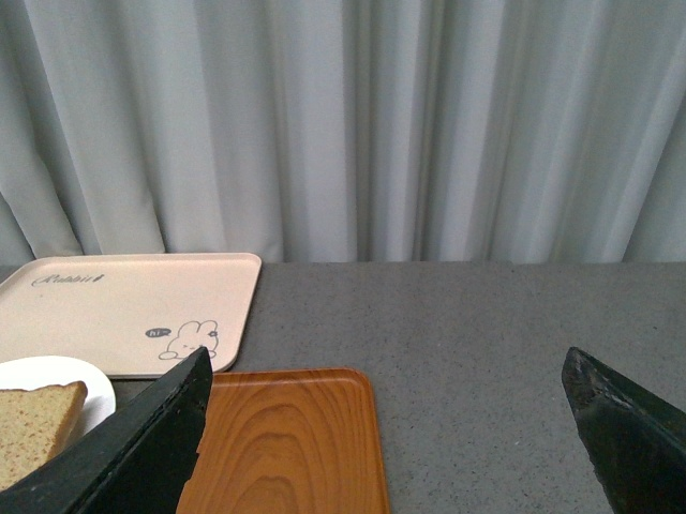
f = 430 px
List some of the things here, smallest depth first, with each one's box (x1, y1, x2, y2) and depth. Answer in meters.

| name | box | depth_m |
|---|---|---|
| bread slice | [0, 381, 87, 490] | 0.363 |
| brown wooden cutting board | [177, 368, 389, 514] | 0.406 |
| white plate | [0, 356, 116, 445] | 0.453 |
| beige rabbit cutting board | [0, 254, 262, 378] | 0.582 |

